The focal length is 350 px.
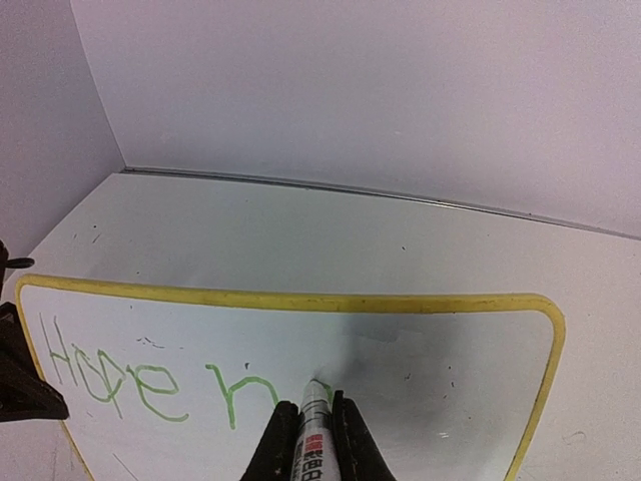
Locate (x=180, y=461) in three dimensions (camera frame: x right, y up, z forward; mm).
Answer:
(-82, -135, 173)

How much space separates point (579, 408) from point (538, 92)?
38.1 centimetres

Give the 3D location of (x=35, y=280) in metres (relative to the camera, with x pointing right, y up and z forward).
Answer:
(-0.163, -0.022, 0.156)

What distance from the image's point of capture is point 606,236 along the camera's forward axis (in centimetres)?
40.1

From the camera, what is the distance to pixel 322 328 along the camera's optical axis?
0.436 ft

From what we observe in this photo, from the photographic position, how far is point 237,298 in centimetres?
13.6

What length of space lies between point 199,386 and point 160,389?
26mm

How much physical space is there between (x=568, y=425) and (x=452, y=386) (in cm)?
23.7

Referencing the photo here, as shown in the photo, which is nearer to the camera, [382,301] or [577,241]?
[382,301]

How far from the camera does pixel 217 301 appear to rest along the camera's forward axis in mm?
137

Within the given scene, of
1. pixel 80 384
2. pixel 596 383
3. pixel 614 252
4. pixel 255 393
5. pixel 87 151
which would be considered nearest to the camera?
pixel 255 393

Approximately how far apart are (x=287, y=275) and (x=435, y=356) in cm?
30.0

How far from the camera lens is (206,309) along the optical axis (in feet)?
0.46

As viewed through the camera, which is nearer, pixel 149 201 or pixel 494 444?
pixel 494 444

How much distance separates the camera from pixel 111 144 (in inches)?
27.30

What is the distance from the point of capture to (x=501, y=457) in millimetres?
139

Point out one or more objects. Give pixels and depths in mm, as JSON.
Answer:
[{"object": "white marker", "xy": [312, 426], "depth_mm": 75}]

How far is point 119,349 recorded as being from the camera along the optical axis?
0.15m
